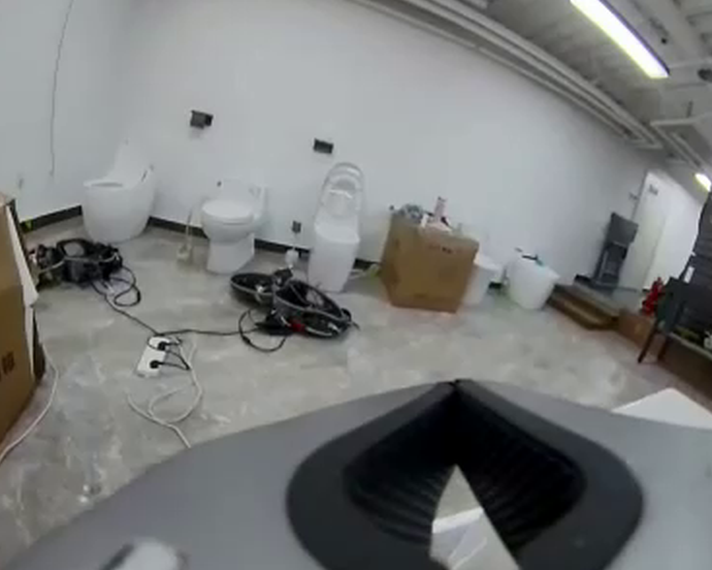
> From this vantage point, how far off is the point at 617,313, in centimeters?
243.8 centimeters
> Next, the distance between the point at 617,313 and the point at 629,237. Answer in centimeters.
149.6 centimeters
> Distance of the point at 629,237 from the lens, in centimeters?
293.2 centimeters
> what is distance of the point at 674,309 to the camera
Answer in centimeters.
173.3 centimeters
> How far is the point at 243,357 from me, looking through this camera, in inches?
55.3 inches
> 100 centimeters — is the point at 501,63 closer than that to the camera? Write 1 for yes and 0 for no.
0
